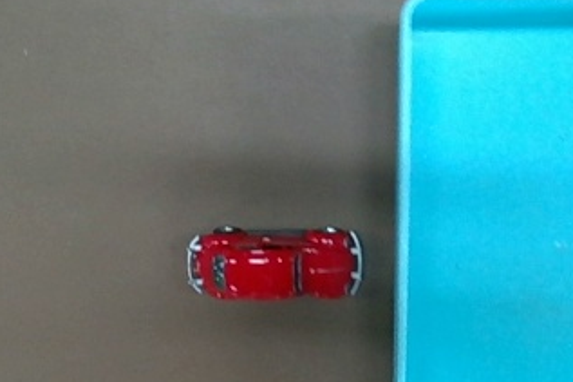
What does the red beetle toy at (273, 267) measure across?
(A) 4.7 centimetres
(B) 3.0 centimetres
A
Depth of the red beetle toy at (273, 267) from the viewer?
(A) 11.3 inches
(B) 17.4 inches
B
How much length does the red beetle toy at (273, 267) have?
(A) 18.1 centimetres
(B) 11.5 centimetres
B
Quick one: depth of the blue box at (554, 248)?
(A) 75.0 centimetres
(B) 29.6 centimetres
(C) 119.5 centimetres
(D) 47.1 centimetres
D
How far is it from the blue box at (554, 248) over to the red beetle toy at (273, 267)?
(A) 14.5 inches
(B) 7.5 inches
B
